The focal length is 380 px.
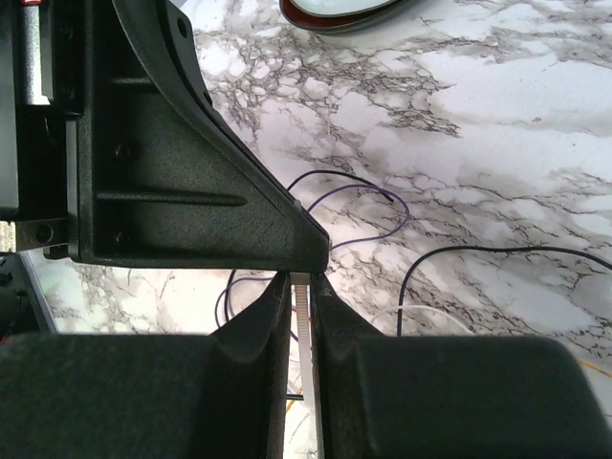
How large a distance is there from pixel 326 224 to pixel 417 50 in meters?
0.200

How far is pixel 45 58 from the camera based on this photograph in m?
0.110

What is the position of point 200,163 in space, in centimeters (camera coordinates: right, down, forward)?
(-3.7, -2.4, 13.0)

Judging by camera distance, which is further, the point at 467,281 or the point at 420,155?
the point at 420,155

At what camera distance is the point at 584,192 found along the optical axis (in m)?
0.248

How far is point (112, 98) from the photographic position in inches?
4.92

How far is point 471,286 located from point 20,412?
10.21 inches

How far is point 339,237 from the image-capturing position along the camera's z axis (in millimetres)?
307

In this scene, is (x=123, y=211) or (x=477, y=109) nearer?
(x=123, y=211)

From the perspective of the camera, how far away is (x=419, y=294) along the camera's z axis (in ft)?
0.860

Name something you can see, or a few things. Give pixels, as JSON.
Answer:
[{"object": "zip tie", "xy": [304, 363]}]

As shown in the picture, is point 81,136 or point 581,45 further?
point 581,45

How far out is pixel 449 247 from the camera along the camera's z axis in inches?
10.57

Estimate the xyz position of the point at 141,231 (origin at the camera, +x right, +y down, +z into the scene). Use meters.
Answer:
(-0.060, 0.000, 0.135)

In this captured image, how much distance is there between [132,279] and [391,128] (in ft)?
0.965

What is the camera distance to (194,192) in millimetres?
131

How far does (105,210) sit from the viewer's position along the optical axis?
0.415ft
